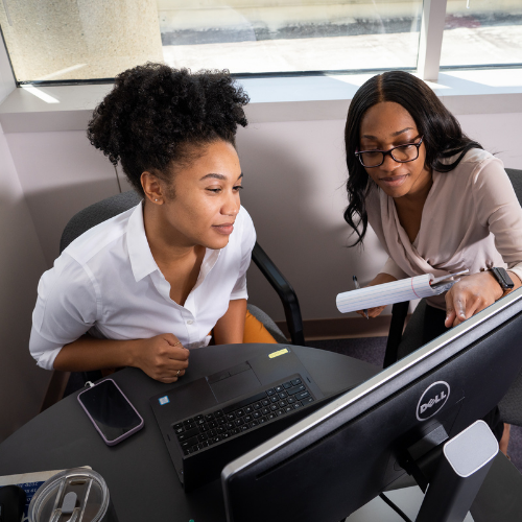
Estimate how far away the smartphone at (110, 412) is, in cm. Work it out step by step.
Edges: (93, 385), (127, 437)
Actual size across the view ~ 14.1 cm
Apparent size = sqrt((127 - 93)**2 + (437 - 385)**2) = 62 px
Focal length ~ 450 px
Distance = focal length * actual size / apparent size = 450 * 14.1 / 62 = 102.3 cm
